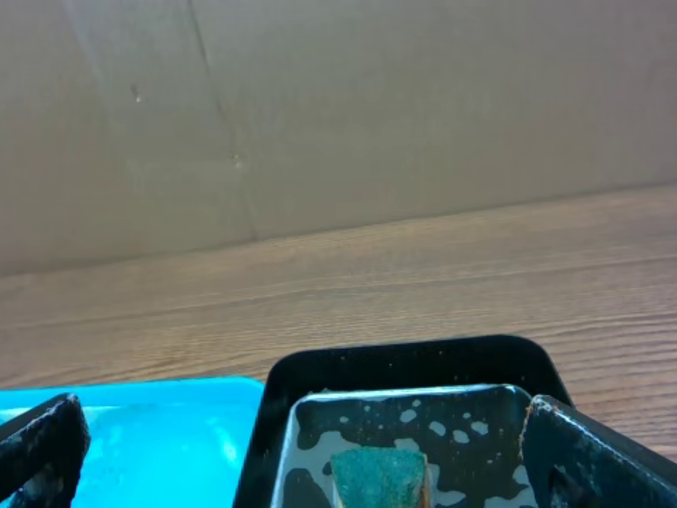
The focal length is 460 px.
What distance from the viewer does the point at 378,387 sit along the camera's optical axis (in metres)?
0.342

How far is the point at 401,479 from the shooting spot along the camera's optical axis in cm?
24.5

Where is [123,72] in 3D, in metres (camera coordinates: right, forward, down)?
(-0.267, 0.545, -0.225)

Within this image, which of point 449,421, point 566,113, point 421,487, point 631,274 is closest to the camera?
point 421,487

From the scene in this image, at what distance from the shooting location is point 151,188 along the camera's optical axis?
61.8 cm

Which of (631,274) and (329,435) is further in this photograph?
(631,274)

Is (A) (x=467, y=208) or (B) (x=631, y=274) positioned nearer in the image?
(B) (x=631, y=274)

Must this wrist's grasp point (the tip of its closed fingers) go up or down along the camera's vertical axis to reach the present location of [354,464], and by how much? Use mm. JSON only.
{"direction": "down", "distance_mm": 83}

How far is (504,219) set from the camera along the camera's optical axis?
584 mm

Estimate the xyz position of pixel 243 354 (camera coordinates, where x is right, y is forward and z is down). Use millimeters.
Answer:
(-89, 421, 94)

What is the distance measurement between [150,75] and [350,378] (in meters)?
0.445

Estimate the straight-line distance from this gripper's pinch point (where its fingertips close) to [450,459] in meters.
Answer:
0.223

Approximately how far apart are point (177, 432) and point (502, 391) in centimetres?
23.9

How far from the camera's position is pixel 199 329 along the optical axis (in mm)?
470

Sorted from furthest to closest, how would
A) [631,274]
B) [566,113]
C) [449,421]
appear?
1. [566,113]
2. [631,274]
3. [449,421]

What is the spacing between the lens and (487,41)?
519mm

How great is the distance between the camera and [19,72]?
549 millimetres

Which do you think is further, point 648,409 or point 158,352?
point 158,352

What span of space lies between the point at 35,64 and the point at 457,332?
58.9cm

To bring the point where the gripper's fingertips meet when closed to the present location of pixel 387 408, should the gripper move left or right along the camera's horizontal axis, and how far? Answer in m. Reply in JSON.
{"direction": "right", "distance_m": 0.042}

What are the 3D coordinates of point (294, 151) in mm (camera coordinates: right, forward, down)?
(-58, 587, -132)

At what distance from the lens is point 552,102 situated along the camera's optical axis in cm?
54.8

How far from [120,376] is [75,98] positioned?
37.2cm

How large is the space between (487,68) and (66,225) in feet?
2.010

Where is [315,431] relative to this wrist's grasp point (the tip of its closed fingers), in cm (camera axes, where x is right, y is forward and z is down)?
(-0.9, 22.3, 8.9)

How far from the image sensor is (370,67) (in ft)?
1.757

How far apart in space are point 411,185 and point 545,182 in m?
0.166
